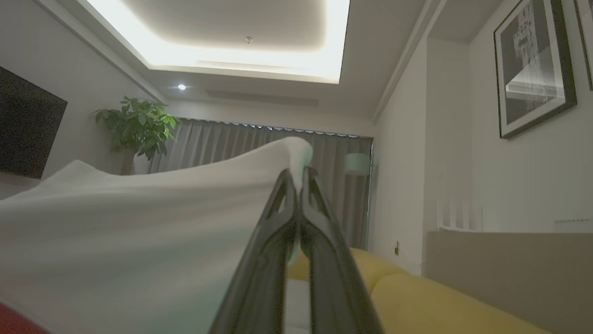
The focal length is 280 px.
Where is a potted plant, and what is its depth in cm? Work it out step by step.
Position in the image: (139, 124)
Endpoints: (124, 97), (153, 156)
Span in the image = sqrt((153 - 124)^2 + (156 - 97)^2) = 66 px
Actual span ≈ 71.3 cm
Distance from the camera = focal length * actual span / span in the image = 280 * 71.3 / 66 = 302.5 cm
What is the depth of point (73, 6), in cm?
232.5
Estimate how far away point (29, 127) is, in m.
2.099
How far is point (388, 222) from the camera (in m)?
2.322
